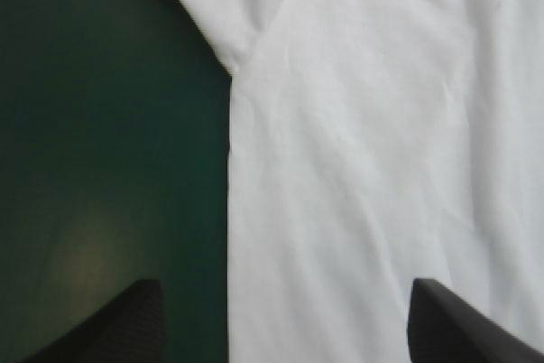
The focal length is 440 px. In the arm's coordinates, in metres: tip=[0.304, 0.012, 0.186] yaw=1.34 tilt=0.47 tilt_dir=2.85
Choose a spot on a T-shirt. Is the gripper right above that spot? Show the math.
T-shirt: pixel (379, 197)
Going straight down, the gripper lands at: (281, 275)
Gap right in the image ~ 0.052 m
Gap up in the image ~ 0.039 m
Image right, in the arm's axes = (cos(yaw), sin(yaw)) = (cos(1.34), sin(1.34)) = (0.229, 0.973)
Image up, in the arm's axes = (-sin(yaw), cos(yaw)) = (-0.973, 0.229)
Move = gap right * image right + gap up * image up = 0.052 * (0.229, 0.973) + 0.039 * (-0.973, 0.229) = (-0.026, 0.060) m
New position = tip + move = (0.304, 0.012) + (-0.026, 0.060) = (0.278, 0.072) m
Length of the move = sqrt((-0.026)**2 + 0.060**2) = 0.065 m
Lined up (within 0.02 m)? 0.065 >= 0.02, so no
